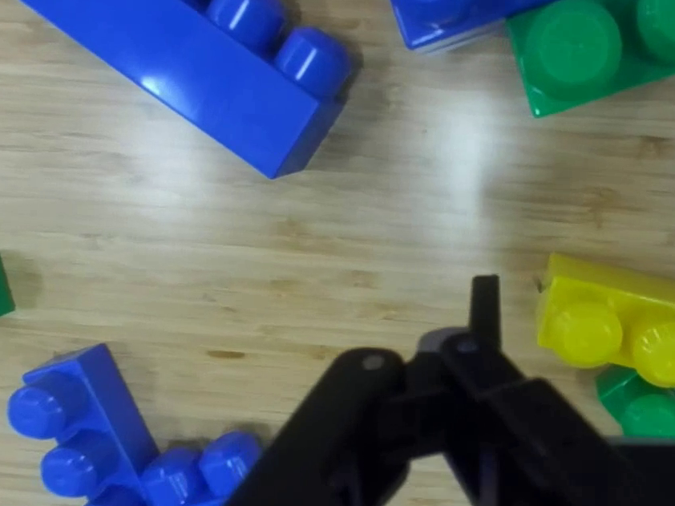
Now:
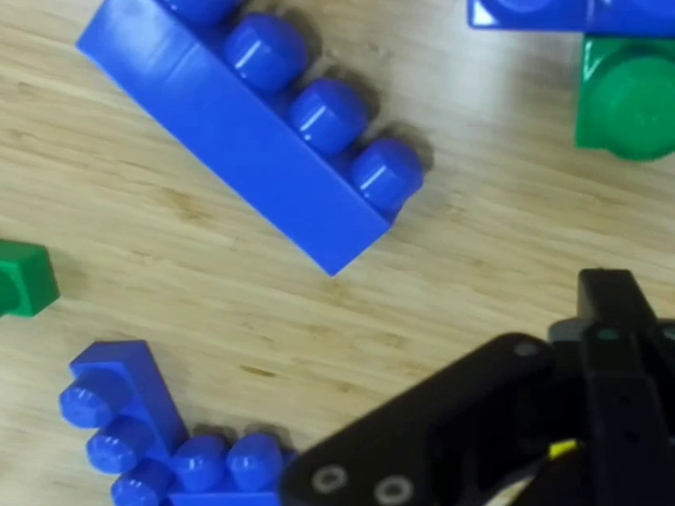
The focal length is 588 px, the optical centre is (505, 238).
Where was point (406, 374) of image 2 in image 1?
[383, 320]
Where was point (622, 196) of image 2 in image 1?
hidden
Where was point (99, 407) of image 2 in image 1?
[52, 410]
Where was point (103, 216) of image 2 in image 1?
[51, 201]
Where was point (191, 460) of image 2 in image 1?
[160, 470]
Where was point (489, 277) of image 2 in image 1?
[445, 176]
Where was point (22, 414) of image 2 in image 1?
out of view
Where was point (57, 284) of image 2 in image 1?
[11, 293]
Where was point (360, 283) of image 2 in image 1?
[315, 216]
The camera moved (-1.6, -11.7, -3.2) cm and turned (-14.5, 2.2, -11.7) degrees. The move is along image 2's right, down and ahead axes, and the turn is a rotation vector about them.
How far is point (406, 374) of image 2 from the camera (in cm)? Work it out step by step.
Match in image 1: (383, 320)
Lens distortion: small
Corrected for the turn = (383, 320) rotated by (14.5, -2.2, 11.7) degrees = (360, 142)
Parallax in y = 142 − 374 = -232 px
Pixels from centre = 142 − 238 = -96 px
Depth = (focal length × move down − pixels from centre × move ahead) ÷ parallax = (588 × (-11.7) − (-96) × (-3.2)) ÷ (-232) = (-6879.6 − 307.2) ÷ (-232) = -7186.8 ÷ (-232) = 31.0 cm
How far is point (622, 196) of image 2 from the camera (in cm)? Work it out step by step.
Match in image 1: hidden, so can't triangulate
Depth ≈ 25.4 cm
